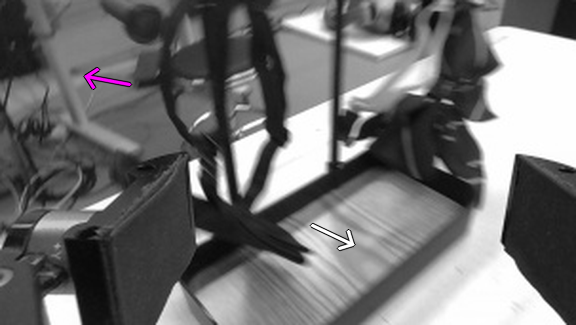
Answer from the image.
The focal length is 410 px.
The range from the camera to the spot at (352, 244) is 28 cm.
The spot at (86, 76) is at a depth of 227 cm.
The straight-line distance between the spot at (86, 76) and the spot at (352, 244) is 235 cm.
